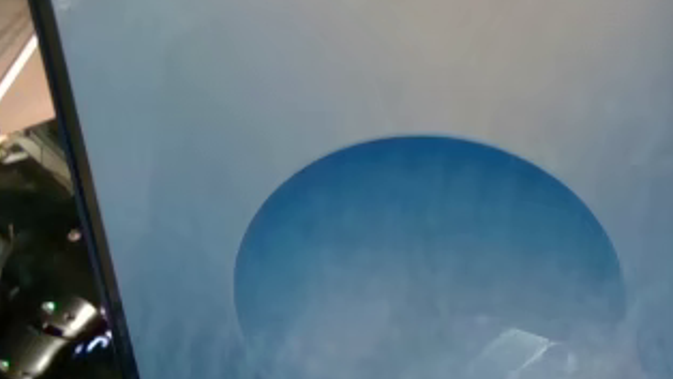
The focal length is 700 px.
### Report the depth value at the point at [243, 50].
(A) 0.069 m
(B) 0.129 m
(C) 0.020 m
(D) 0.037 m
(A)

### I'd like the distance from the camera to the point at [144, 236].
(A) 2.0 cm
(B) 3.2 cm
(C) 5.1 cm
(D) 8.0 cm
(D)

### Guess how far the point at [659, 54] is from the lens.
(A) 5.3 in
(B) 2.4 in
(B)

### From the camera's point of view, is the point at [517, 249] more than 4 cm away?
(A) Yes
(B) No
(A)

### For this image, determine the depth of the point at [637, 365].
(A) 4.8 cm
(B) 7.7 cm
(B)

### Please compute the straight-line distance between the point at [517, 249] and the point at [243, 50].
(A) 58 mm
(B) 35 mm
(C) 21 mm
(B)

